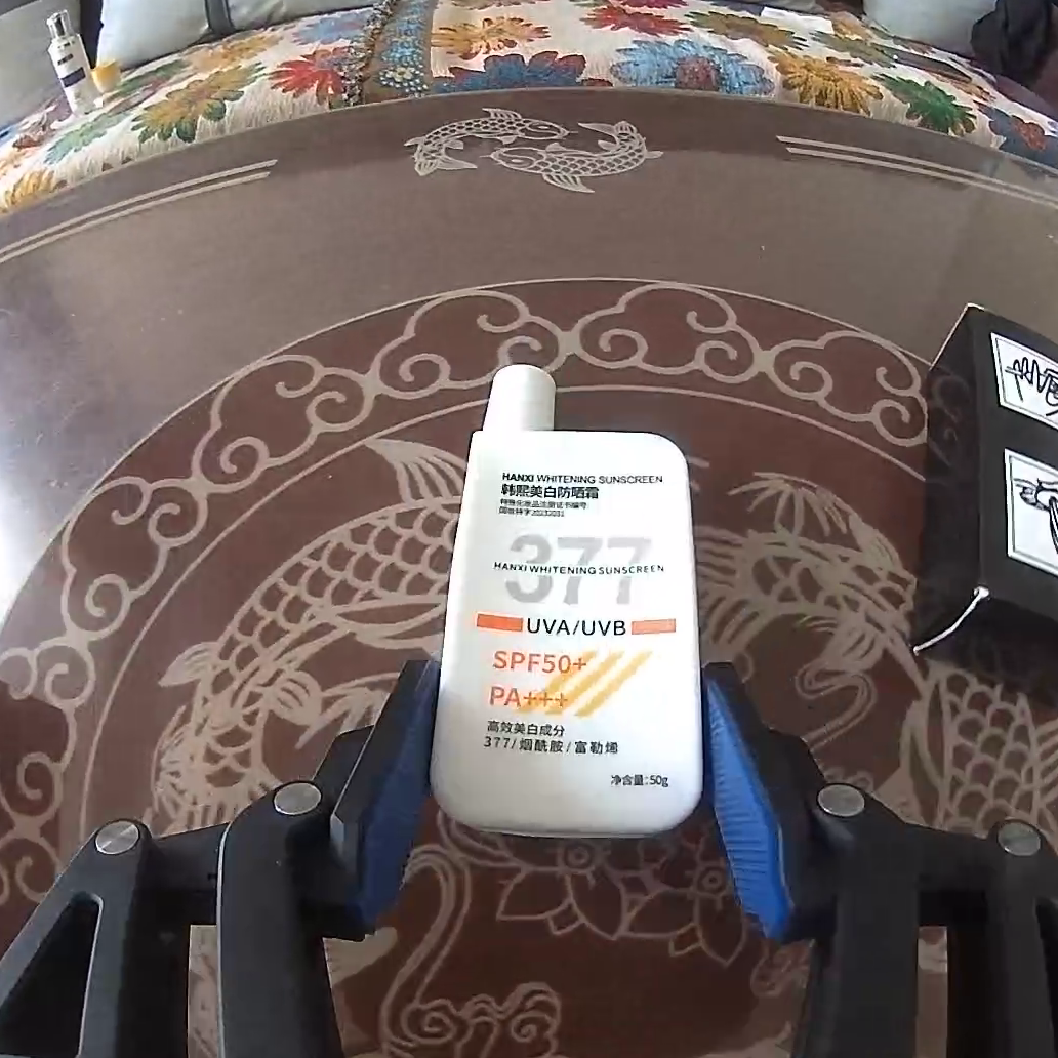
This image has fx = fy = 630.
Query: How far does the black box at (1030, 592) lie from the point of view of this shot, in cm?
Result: 10.4 centimeters
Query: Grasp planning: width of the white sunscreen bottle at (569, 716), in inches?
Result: 1.8 inches
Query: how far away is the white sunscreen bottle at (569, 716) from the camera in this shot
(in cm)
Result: 10.3 centimeters
